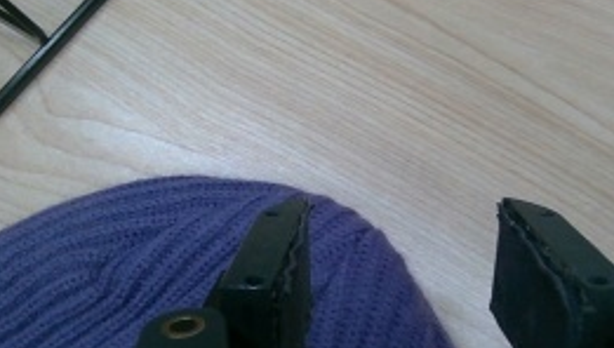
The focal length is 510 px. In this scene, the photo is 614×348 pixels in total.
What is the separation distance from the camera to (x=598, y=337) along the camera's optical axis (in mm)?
65

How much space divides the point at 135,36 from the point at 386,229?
0.406ft

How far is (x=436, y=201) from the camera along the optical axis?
0.547 feet

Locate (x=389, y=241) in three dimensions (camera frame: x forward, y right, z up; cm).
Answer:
(16.3, 2.7, -2.2)

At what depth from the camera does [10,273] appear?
16.8cm

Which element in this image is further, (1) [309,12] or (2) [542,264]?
(1) [309,12]

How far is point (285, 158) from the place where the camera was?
0.180m

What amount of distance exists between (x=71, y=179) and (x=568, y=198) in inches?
6.69

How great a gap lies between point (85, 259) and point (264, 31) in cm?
10.3

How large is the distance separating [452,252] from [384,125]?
0.051 m

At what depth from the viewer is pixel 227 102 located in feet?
0.630

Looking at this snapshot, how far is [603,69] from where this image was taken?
0.176m

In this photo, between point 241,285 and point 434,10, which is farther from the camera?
point 434,10

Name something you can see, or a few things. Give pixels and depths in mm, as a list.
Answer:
- beanie [64,313]: 163 mm

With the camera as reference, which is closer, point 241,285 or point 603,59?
point 241,285

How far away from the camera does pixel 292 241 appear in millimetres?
89

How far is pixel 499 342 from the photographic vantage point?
0.147 m

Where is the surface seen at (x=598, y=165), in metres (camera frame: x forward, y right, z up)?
(0.163, 0.098, 0.003)
